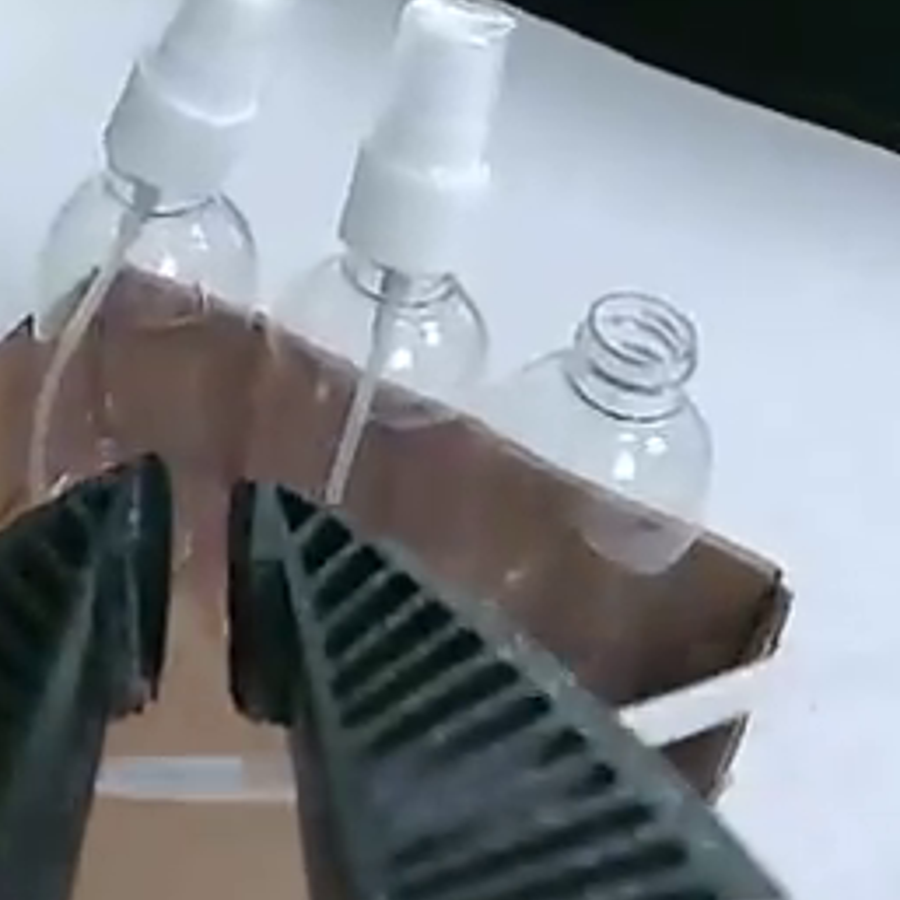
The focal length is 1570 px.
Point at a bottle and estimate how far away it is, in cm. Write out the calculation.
Position in the image: (604, 411)
Endpoints: (562, 350), (705, 504)
Size in the image = √((705 - 562)² + (504 - 350)²) = 210 px
Real size ≈ 3.5 cm
Depth = focal length · real size / size in the image = 1570 · 3.5 / 210 = 26.2 cm
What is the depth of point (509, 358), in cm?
41.6
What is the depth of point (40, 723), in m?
0.104
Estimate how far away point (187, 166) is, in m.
0.269
